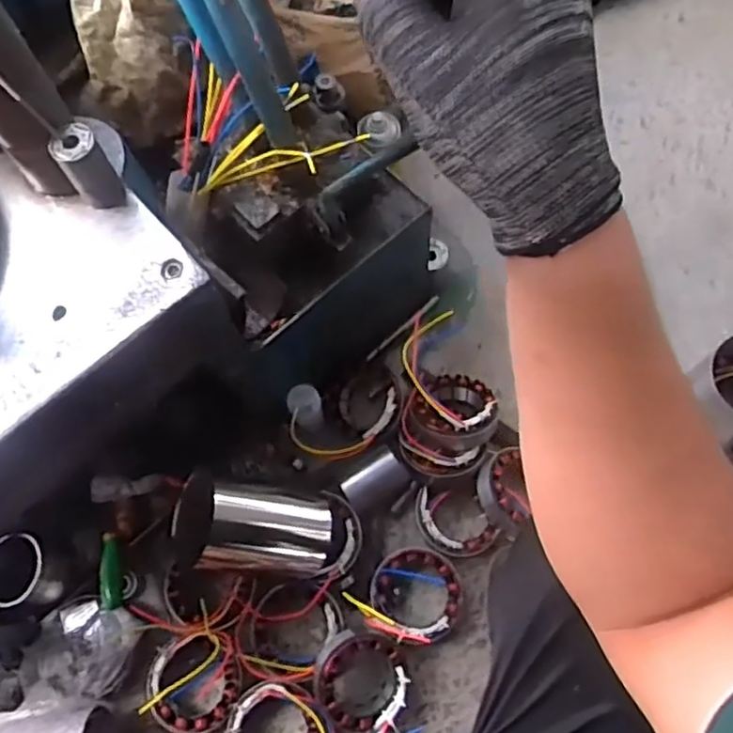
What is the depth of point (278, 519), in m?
0.83
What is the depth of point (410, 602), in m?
0.84
